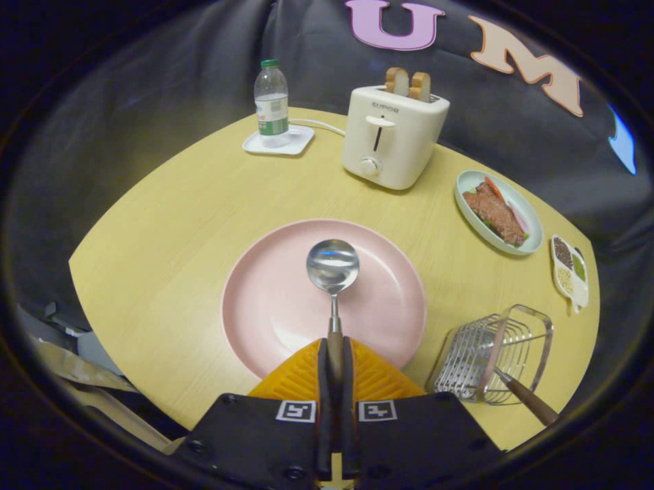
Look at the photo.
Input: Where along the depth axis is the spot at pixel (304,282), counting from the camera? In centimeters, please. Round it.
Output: 24
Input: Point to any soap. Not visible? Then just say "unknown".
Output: unknown
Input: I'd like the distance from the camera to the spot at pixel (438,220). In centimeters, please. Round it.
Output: 31
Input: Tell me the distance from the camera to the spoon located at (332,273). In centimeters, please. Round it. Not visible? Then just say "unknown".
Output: 19
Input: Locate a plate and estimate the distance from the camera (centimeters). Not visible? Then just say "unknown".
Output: (266,299), 23 centimeters
